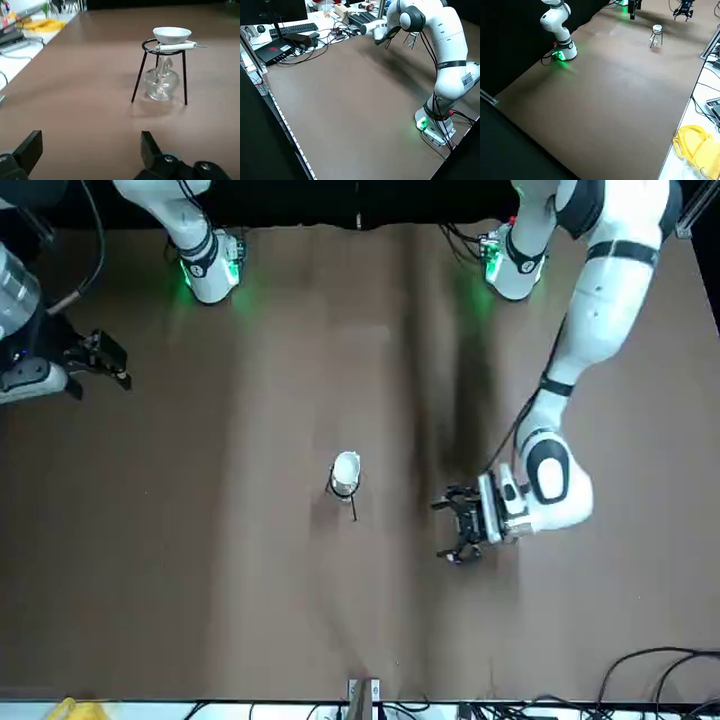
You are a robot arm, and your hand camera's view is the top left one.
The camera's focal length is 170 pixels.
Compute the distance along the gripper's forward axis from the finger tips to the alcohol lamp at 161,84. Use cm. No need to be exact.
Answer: 23
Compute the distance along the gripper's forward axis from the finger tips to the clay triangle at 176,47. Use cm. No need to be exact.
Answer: 16
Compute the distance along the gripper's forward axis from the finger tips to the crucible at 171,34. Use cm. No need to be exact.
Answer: 16
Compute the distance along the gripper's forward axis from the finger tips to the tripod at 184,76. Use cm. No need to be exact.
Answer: 21
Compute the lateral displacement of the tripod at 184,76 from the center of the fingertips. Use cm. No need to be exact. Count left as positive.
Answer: -18
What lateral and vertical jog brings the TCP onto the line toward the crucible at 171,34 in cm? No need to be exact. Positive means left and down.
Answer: (-13, -11)
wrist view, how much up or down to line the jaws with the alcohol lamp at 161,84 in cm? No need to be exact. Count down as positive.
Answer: -1
